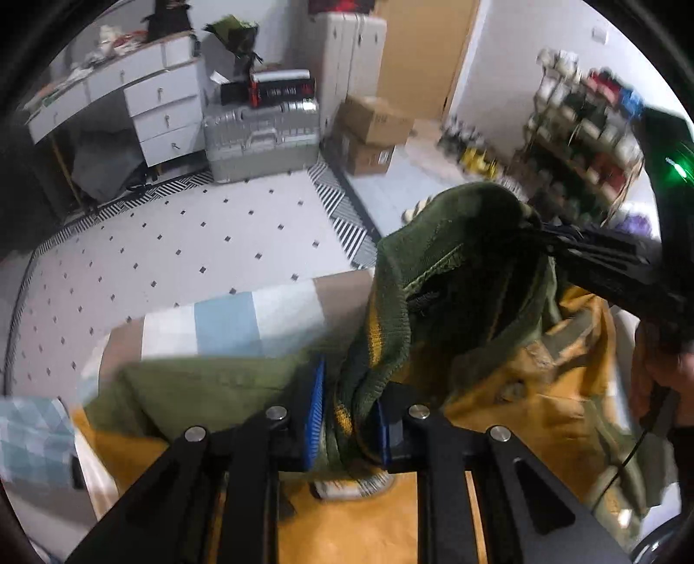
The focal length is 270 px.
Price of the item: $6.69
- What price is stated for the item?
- The stated price is $6.69.
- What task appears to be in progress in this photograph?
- Handling a jacket with grippers
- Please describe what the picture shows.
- Black grippers are handling a green and orange garment over a checked surface, in a room with suitcases, cardboard boxes, a white desk and a crowded rack in the background.
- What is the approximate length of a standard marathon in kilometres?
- About 42.2 kilometres
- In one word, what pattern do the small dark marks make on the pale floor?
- Diamonds
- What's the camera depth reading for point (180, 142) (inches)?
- Around 37.8 in.
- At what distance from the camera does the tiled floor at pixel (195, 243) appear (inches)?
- Around 35.4 in.
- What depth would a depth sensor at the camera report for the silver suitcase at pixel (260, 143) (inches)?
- Around 37.0 in.
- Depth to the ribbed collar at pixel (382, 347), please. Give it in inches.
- Around 3.4 in.
